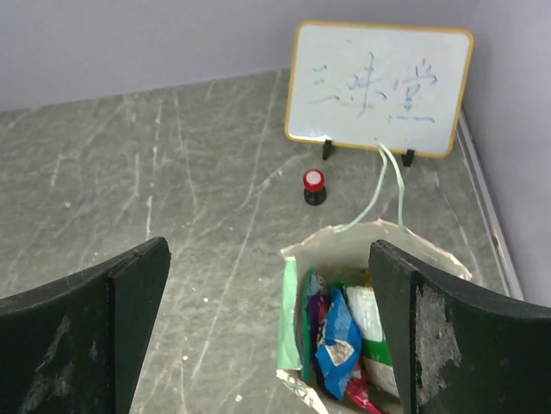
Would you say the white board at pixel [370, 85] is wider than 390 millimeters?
no

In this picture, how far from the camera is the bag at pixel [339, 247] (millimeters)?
405 millimeters

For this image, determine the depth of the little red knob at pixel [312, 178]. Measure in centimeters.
55.4 centimeters

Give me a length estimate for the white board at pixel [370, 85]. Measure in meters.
0.299 meters

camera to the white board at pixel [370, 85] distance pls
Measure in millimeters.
598 millimeters

